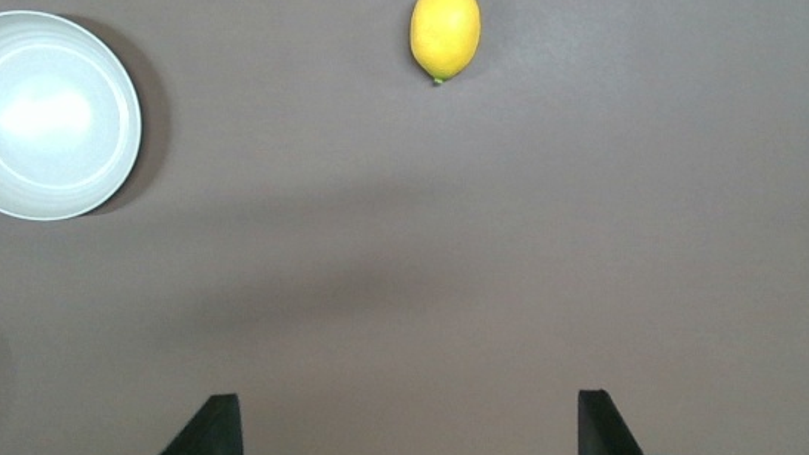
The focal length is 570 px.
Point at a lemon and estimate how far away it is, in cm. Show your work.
Location: (447, 18)
Edges: (410, 31), (479, 31)
Size in the image = 479 - 410 = 69 px
True size ≈ 6.3 cm
Distance = focal length · true size / size in the image = 570 · 6.3 / 69 = 52.0 cm
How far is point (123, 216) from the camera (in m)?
0.576
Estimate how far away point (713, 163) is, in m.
0.583
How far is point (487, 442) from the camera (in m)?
0.619
